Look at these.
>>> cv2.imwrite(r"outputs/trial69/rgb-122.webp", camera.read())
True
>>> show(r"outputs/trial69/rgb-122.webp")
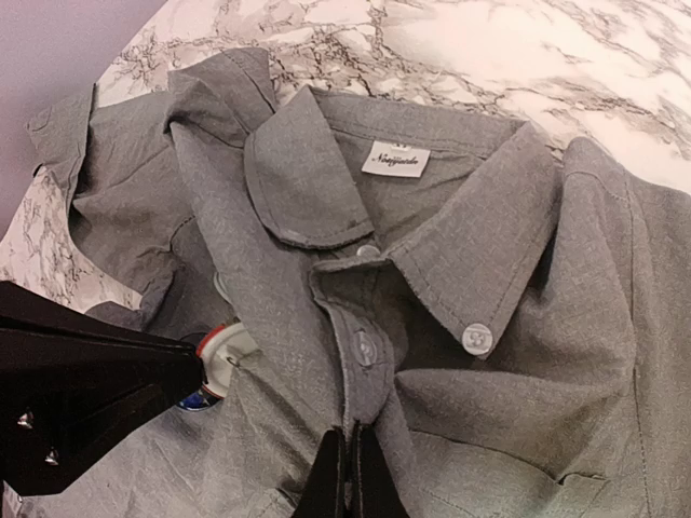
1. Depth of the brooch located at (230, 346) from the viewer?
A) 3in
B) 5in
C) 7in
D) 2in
B) 5in
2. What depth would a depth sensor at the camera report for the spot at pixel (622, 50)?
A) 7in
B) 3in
A) 7in
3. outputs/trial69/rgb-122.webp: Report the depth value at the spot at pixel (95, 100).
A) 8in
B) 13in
B) 13in
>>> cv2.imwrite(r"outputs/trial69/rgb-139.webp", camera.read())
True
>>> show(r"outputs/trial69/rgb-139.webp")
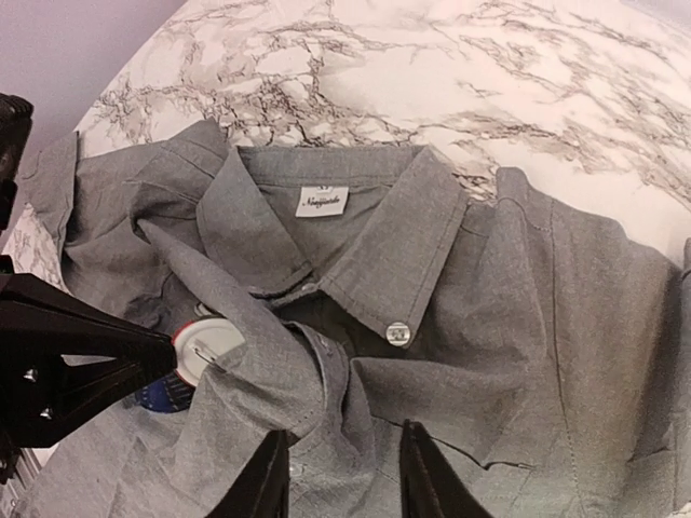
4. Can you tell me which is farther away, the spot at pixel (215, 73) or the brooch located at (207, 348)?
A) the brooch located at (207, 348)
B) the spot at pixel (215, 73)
B) the spot at pixel (215, 73)
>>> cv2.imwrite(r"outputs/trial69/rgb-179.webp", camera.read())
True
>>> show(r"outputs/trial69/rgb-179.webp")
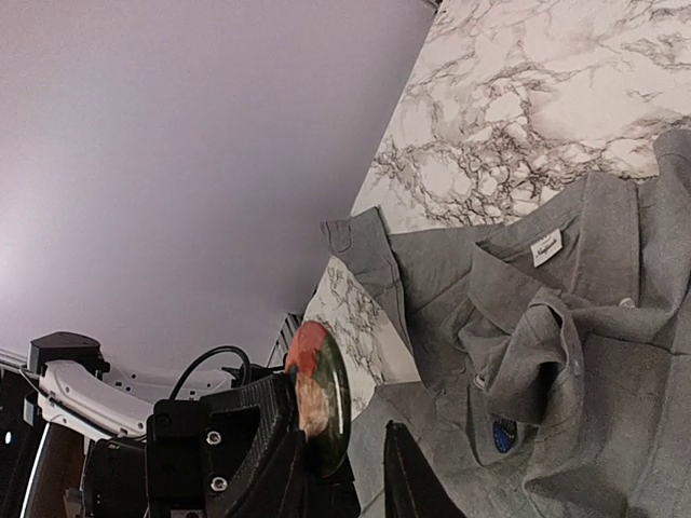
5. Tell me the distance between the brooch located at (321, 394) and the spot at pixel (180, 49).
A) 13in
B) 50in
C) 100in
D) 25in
D) 25in
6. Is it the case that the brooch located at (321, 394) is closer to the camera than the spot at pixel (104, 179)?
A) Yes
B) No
A) Yes
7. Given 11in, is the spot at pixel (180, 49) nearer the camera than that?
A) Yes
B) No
B) No
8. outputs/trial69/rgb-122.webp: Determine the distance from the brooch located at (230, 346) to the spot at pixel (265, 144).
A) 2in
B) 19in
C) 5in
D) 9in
C) 5in
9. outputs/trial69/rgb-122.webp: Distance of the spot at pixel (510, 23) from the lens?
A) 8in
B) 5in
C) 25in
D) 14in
A) 8in
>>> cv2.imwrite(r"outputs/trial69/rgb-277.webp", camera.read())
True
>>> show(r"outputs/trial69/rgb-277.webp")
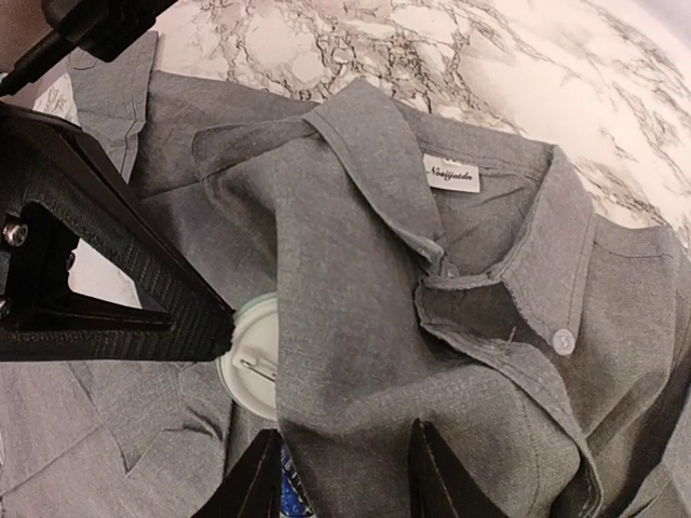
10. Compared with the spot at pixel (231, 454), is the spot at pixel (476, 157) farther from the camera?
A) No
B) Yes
B) Yes
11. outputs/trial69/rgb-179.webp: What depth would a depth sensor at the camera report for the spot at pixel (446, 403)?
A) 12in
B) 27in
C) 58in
A) 12in
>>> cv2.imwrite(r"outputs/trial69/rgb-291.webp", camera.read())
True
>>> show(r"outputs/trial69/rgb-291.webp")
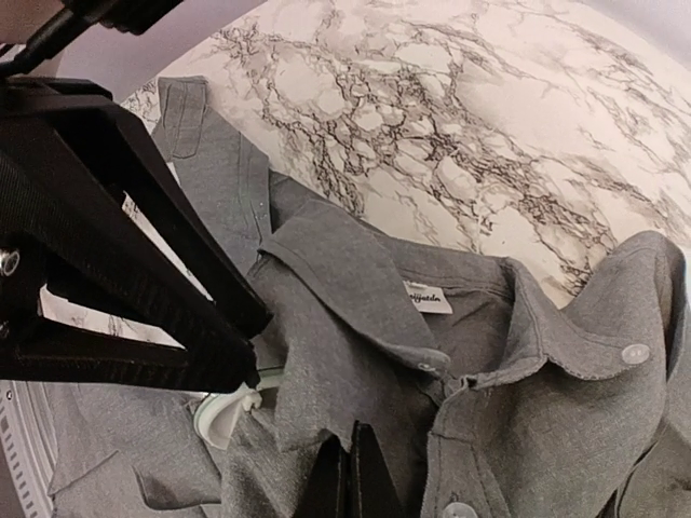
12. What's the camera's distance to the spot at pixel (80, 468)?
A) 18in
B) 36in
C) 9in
C) 9in
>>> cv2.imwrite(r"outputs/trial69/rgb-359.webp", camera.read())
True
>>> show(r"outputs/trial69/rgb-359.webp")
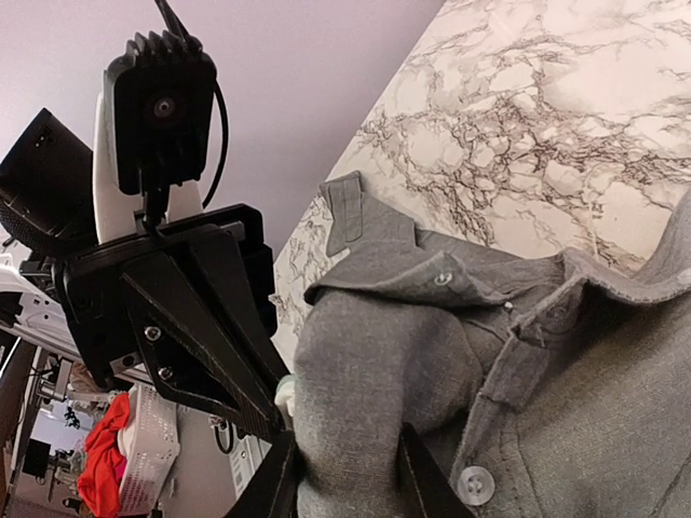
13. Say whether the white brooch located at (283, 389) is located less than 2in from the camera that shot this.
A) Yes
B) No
B) No
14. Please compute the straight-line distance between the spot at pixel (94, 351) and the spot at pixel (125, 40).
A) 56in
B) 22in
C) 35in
B) 22in
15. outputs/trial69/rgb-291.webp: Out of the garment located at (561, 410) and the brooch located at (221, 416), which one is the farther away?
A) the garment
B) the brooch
A) the garment
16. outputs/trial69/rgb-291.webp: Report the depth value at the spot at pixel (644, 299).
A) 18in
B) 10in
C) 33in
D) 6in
D) 6in
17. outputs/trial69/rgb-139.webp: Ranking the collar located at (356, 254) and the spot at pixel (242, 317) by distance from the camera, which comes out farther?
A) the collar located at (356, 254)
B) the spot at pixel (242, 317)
A) the collar located at (356, 254)
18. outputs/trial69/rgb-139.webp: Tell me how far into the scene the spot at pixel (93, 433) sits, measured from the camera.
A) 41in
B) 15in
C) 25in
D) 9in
D) 9in
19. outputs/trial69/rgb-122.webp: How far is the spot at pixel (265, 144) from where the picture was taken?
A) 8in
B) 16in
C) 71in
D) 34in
A) 8in
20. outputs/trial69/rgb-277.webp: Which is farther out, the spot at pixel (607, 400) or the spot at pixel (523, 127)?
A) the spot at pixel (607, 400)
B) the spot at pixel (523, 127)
B) the spot at pixel (523, 127)
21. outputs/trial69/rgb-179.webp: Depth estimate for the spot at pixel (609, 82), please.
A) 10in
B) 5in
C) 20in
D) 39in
A) 10in
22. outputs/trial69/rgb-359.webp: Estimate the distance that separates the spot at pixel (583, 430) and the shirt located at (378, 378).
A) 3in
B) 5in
B) 5in
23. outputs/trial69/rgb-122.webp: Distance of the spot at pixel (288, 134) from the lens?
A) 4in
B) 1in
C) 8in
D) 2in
C) 8in
